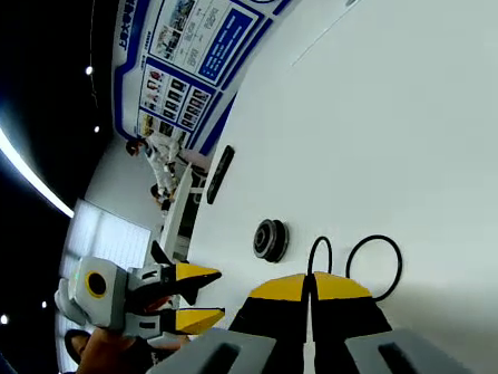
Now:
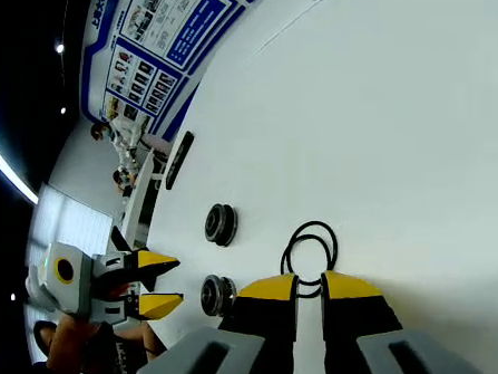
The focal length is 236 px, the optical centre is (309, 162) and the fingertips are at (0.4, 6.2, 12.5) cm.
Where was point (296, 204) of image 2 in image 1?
[338, 217]
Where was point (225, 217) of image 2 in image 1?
[276, 233]
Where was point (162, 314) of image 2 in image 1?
[200, 329]
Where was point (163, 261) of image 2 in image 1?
[203, 274]
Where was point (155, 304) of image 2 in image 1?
[194, 319]
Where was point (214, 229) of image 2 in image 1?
[264, 245]
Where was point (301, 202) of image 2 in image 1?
[341, 215]
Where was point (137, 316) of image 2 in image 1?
[174, 331]
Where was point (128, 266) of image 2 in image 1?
[165, 279]
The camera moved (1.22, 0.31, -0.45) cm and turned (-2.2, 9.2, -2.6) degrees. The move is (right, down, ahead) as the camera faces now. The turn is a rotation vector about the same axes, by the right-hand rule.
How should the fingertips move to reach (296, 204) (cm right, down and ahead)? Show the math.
In image 1: (338, 217)
Lens distortion: small
With the camera's turn undone = (338, 217) rotated by (2.2, -9.2, 2.6) degrees = (298, 208)
Disparity in y = 208 - 204 = 4 px, too small to triangulate
Depth by eye ≈ 17.6 cm
Right of the camera = (x - centre x) × depth / focal length = (296 - 309) × 17.6 / 236 = -1.0 cm
Down from the camera = (y - centre y) × depth / focal length = (204 - 162) × 17.6 / 236 = 3.1 cm
Offset = (right, down, depth) - fingertips = (-1.0, 3.1, 17.6) - (0.4, 6.2, 12.5) = (-1.4, -3.1, 5.1) cm
Would the fingertips close on that exact spot? no
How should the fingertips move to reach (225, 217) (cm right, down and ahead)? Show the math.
In image 1: (276, 233)
Lens distortion: small
With the camera's turn undone = (276, 233) rotated by (2.2, -9.2, 2.6) degrees = (234, 223)
Disparity in x = 234 - 225 = 9 px, too small to triangulate
Depth by eye ≈ 21.9 cm
Right of the camera ≈ -8.4 cm
Down from the camera ≈ 5.4 cm
Offset = (right, down, depth) - fingertips = (-8.4, 5.4, 21.9) - (0.4, 6.2, 12.5) = (-8.8, -0.8, 9.4) cm
Would the fingertips close on that exact spot? no
